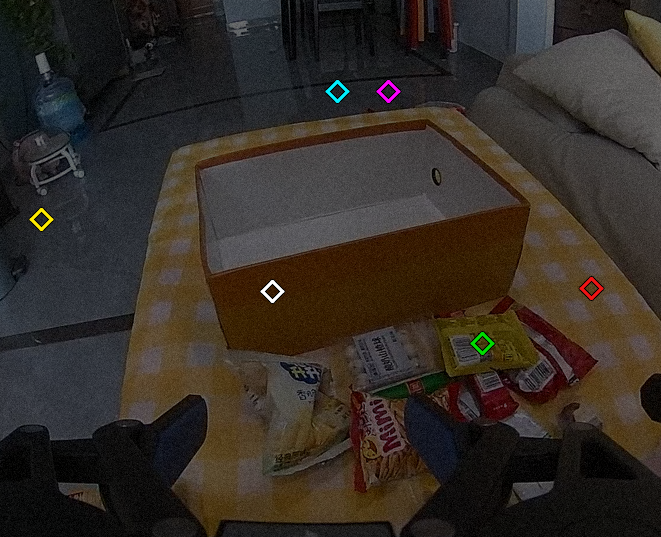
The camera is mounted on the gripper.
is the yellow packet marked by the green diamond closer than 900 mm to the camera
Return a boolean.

True

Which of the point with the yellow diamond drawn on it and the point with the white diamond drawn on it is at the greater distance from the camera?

The point with the yellow diamond drawn on it, by depth.

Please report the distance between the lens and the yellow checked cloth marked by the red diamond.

The depth is 441 mm.

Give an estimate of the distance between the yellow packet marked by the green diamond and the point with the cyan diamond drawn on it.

It's about 2156 mm.

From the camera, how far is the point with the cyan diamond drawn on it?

Around 2249 mm.

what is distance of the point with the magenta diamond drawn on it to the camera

2189 mm, roughly.

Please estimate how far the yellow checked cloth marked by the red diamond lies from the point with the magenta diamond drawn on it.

~1993 mm

